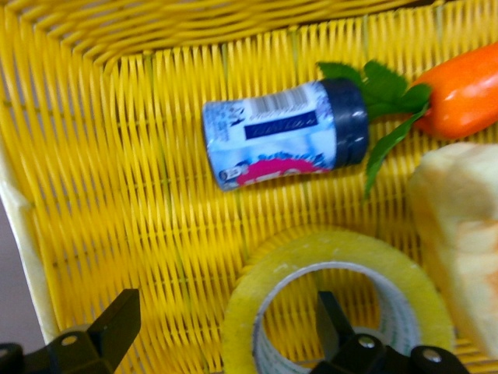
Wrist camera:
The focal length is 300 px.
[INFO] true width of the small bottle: 41 millimetres
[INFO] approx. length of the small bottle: 77 millimetres
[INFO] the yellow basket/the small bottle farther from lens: the yellow basket
